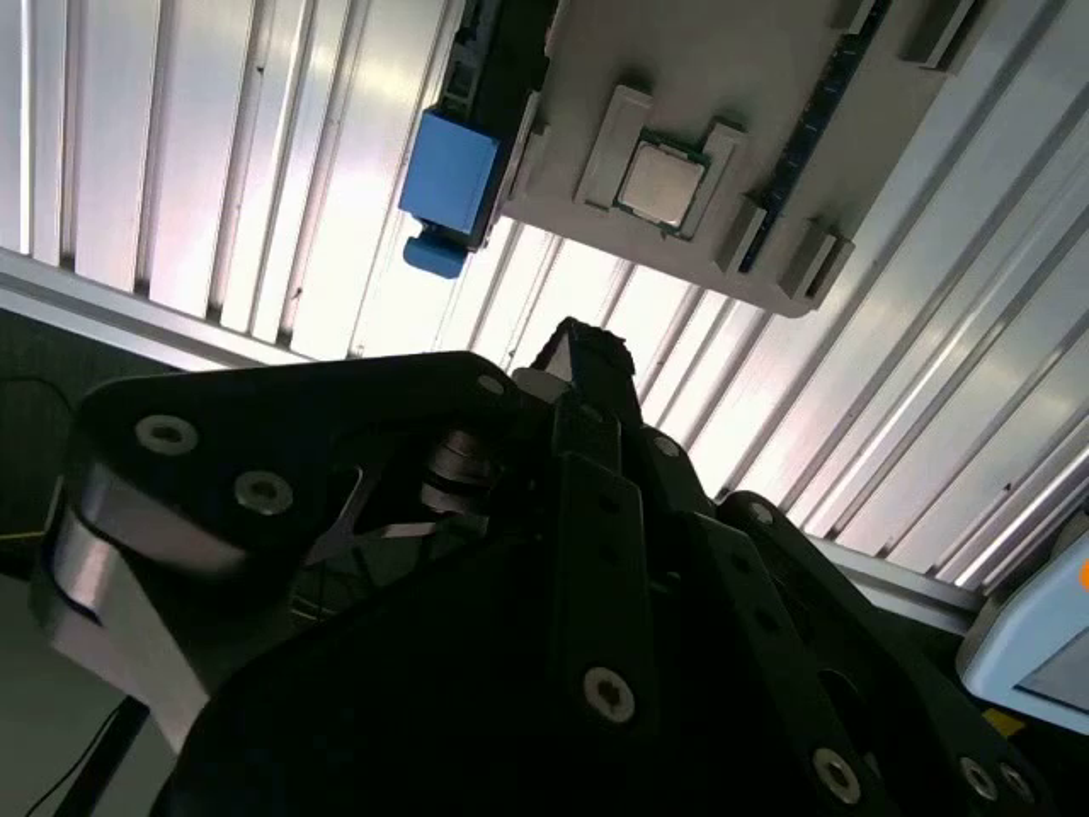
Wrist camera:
(1) Estimate the camera's range to the square silver processor chip.
Solution: 315 millimeters
(2) Hey, how wide's the square silver processor chip?
Solution: 32 millimeters
